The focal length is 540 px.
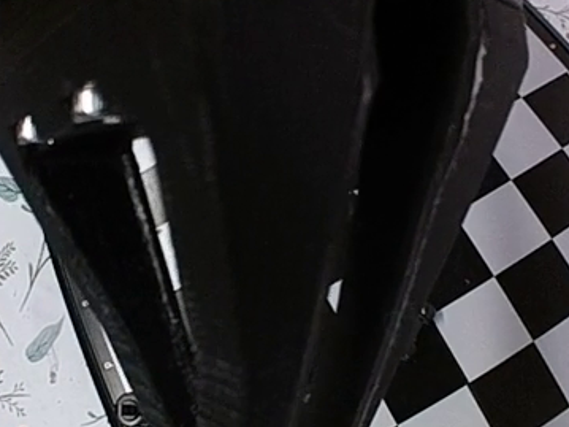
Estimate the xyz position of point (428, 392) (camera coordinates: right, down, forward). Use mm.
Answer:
(57, 70, 199)

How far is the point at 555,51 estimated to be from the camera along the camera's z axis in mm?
244

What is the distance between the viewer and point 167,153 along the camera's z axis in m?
0.044

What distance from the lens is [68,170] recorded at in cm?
7.0

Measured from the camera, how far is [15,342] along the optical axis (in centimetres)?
25.4

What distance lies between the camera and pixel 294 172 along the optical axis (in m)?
0.045

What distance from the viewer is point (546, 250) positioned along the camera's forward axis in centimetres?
21.1

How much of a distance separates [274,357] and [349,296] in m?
0.022

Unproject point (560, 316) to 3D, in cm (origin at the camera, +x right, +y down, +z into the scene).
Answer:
(11.3, 4.1, 20.0)

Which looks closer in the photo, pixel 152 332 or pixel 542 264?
pixel 152 332

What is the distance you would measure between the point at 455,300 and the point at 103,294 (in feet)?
0.554

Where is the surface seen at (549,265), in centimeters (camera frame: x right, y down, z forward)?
(11.1, 2.1, 20.8)

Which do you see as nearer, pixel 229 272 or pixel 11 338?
pixel 229 272

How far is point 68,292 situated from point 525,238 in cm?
20.7

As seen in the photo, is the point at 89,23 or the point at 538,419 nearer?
the point at 89,23

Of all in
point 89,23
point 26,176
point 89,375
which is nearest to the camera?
point 89,23

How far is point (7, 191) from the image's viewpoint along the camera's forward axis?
11.39 inches

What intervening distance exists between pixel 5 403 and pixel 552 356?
26.1 cm

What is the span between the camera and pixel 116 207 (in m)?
0.075

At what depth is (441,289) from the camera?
0.213 meters

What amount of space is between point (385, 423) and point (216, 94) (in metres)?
0.187

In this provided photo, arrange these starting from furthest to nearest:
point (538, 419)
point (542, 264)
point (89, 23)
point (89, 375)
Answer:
1. point (89, 375)
2. point (542, 264)
3. point (538, 419)
4. point (89, 23)

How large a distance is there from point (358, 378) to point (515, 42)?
51 millimetres
